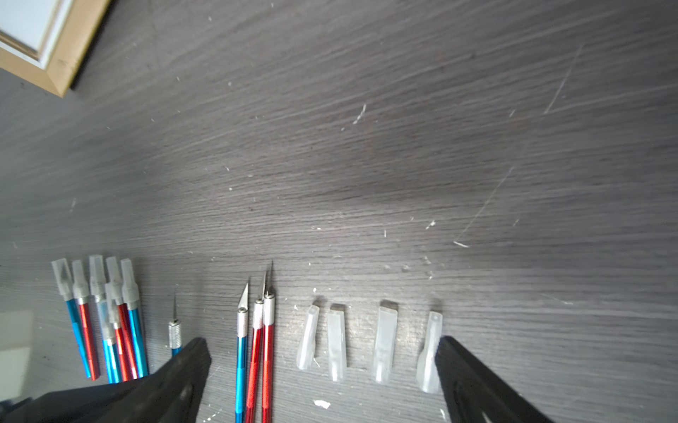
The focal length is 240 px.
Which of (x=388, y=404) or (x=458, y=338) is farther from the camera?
(x=388, y=404)

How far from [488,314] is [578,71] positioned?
115 millimetres

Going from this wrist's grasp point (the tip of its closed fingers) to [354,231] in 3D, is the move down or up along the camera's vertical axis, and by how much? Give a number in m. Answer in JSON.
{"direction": "up", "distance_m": 0.040}

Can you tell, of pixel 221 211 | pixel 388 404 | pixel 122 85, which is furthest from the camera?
pixel 122 85

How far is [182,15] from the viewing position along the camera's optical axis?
0.604 ft

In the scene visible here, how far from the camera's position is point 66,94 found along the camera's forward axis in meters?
0.259

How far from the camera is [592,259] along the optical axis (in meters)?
0.109

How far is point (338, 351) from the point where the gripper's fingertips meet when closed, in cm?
8.0

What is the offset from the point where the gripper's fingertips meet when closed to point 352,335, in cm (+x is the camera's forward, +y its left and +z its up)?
(6.8, -1.6, -2.8)

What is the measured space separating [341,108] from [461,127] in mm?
68

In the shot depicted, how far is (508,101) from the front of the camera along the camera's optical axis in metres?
0.114

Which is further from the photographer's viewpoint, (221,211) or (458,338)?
(221,211)

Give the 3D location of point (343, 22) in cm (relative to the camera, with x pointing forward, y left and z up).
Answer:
(13.9, -0.9, 10.5)

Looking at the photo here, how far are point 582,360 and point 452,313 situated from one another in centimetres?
5.8

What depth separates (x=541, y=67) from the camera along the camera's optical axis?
0.356ft

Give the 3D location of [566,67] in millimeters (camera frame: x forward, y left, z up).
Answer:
(105, -106, 61)

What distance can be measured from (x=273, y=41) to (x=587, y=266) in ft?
0.685

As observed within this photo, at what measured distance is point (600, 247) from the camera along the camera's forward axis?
0.108m

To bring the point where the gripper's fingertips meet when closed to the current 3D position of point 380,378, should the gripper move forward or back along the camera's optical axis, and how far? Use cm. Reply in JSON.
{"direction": "forward", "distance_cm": 5.5}

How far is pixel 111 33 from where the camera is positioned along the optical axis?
21.8 cm

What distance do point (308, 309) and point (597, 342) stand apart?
0.155m

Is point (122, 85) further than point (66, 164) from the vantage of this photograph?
No

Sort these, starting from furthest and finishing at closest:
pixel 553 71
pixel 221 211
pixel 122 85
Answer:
pixel 122 85 → pixel 221 211 → pixel 553 71

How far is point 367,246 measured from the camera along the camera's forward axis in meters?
0.150

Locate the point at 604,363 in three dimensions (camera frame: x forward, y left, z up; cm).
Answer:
(11.2, -13.1, -6.6)

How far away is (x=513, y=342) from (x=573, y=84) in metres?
0.120

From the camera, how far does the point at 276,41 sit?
0.157m
